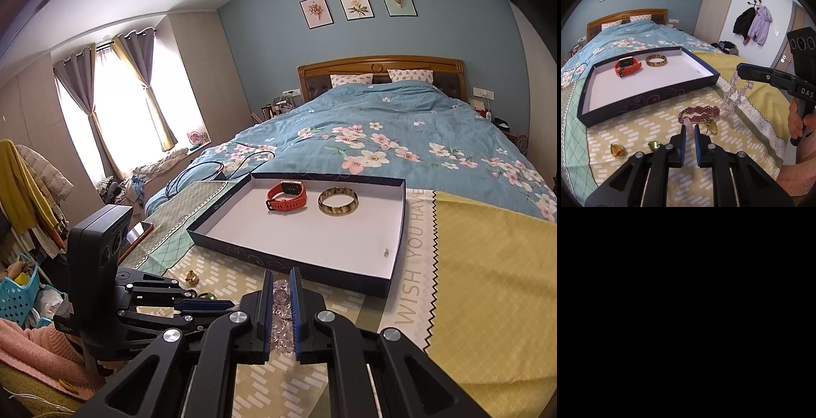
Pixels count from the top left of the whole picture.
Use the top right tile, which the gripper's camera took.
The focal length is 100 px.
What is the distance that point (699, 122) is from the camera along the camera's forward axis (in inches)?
6.04

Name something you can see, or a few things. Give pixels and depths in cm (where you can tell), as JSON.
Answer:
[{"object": "pale pink stone", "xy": [689, 126], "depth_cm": 13.6}, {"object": "clear bead bracelet", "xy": [733, 95]}, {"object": "purple beaded bracelet", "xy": [701, 111]}, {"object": "green stone", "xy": [711, 122], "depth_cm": 15.6}, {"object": "amber bangle", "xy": [656, 60]}, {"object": "orange watch", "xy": [628, 67]}]

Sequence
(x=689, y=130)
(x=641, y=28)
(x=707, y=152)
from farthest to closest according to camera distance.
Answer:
1. (x=641, y=28)
2. (x=689, y=130)
3. (x=707, y=152)

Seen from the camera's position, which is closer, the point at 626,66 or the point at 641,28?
the point at 626,66

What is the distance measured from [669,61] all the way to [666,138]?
22.1 centimetres

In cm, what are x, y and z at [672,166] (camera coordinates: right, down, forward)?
(-1.4, 5.0, 6.5)

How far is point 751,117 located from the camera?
0.18 m

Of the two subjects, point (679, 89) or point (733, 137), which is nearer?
point (733, 137)

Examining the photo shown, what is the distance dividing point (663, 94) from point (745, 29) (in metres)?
1.65

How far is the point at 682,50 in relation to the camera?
0.30m

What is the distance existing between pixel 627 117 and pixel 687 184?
0.423 ft

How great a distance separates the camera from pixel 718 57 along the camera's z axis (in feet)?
1.24

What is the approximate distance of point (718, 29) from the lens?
61.73 inches

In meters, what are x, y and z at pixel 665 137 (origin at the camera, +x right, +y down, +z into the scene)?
(-0.034, 0.047, 0.126)

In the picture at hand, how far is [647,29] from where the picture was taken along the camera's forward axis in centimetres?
110.6

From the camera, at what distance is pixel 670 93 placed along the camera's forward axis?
165 millimetres

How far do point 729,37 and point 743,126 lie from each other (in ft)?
6.37

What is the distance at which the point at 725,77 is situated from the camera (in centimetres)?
27.5
